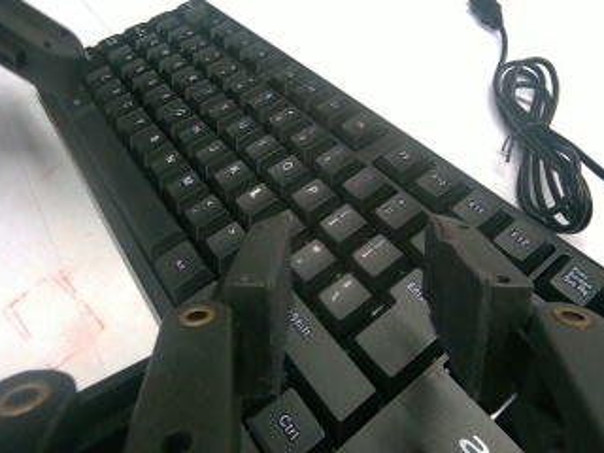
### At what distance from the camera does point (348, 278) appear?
13.9 centimeters

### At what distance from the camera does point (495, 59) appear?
24.2 centimeters

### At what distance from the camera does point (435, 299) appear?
9.3 centimeters

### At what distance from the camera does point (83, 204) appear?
20.9 centimeters

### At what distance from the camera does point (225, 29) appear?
26.1 centimeters

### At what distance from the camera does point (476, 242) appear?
8.4 centimeters

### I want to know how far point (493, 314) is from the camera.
7.0 centimeters

